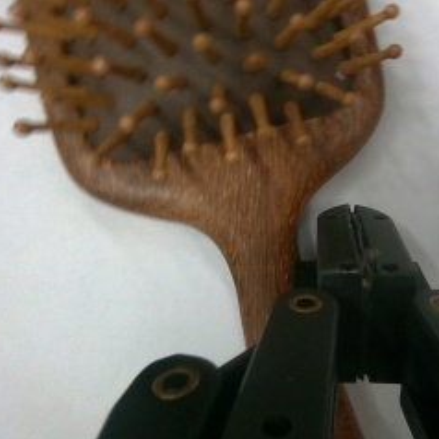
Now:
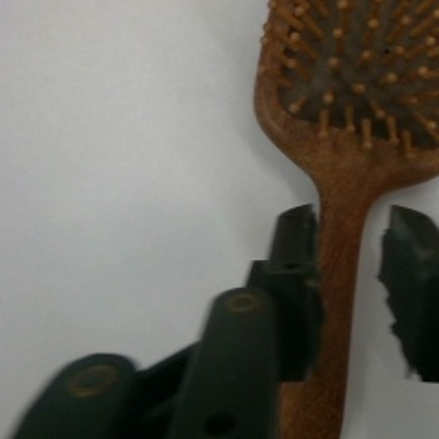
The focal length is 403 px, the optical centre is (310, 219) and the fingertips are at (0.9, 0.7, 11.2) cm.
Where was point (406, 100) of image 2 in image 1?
[257, 60]
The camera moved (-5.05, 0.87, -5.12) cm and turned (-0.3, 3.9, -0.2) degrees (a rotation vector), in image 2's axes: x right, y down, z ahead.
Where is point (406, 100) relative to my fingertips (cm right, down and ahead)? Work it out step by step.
Match in image 1: (257, 60)
Lens distortion: small
Corrected for the turn = (257, 60) rotated by (0.3, -3.9, 0.2) degrees = (229, 55)
Parallax in x = 229 − 406 = -177 px
Pixels from centre = 229 − 310 = -81 px
Depth = (focal length × move right − pixels from centre × move ahead) ÷ parallax = (403 × (-5.05) − (-81) × (-5.12)) ÷ (-177) = (-2035.15 − 414.72) ÷ (-177) = -2449.87 ÷ (-177) = 13.8 cm
Right of the camera = (x − centre x) × depth ÷ focal length = (406 − 310) × 13.8 ÷ 403 = 3.3 cm
Down from the camera = (y − centre y) × depth ÷ focal length = (100 − 219) × 13.8 ÷ 403 = -4.1 cm
Offset = (right, down, depth) − fingertips = (3.3, -4.1, 13.8) − (0.9, 0.7, 11.2) = (2.4, -4.8, 2.6) cm
Would closing now pinch that exact spot? no
